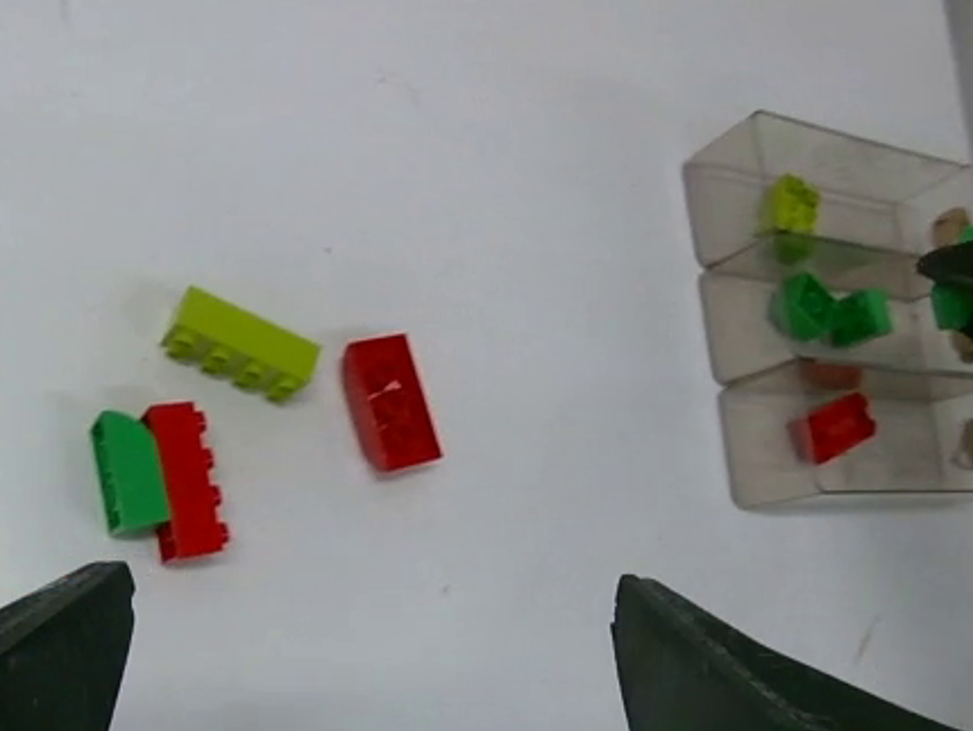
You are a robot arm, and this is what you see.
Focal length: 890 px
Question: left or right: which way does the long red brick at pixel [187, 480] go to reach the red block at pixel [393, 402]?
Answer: right

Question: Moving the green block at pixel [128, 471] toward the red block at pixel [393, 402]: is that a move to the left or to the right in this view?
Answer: right

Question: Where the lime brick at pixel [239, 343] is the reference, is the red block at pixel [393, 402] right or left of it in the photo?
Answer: right

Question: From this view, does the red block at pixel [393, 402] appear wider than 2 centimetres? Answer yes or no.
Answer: Yes

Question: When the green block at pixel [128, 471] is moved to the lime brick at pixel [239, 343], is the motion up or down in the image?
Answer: up

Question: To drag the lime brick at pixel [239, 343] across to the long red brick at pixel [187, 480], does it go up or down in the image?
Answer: down

